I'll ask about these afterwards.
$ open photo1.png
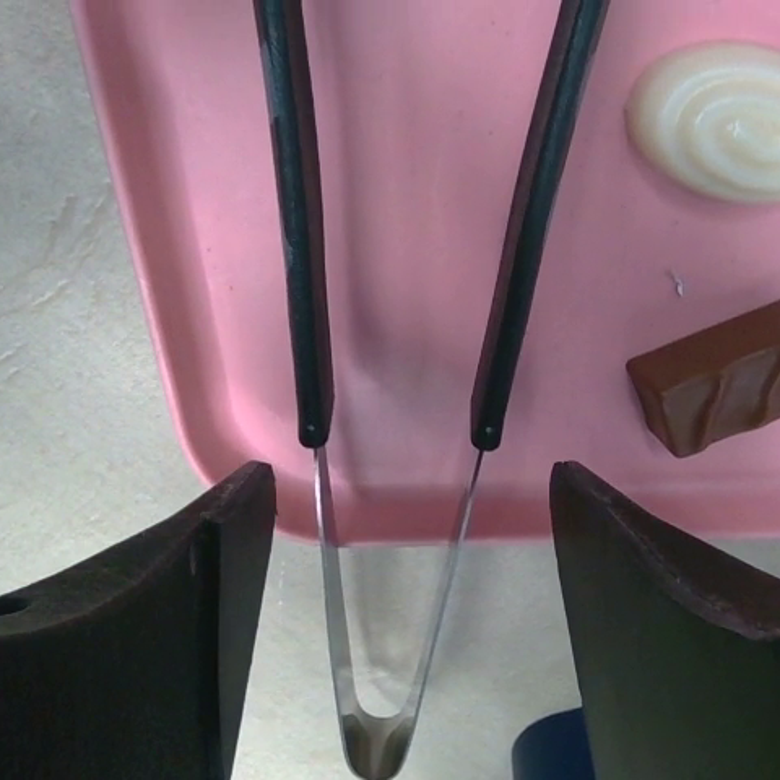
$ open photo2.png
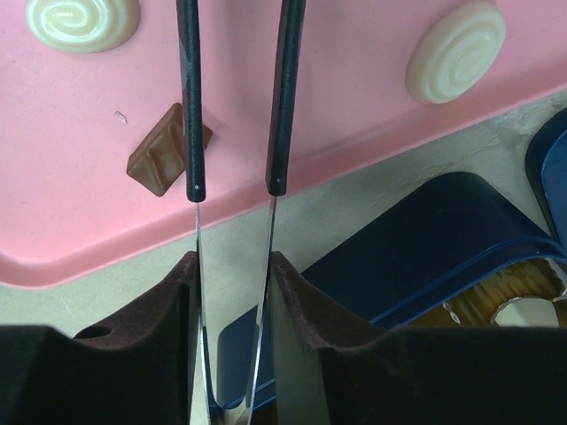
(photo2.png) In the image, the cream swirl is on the left.
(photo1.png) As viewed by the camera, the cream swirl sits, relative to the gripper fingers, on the right.
